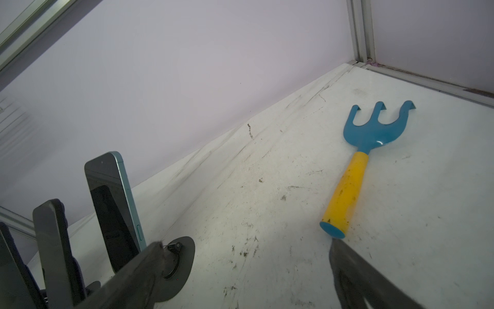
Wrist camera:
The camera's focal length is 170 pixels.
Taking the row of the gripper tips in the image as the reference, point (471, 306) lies below it.
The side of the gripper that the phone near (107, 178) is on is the left.
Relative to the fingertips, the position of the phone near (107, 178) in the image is higher.
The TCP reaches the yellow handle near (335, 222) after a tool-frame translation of 91 millimeters to the right, 50 millimeters down and 64 millimeters forward.
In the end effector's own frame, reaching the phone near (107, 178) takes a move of 168 millimeters to the left, 34 millimeters down and 110 millimeters forward.
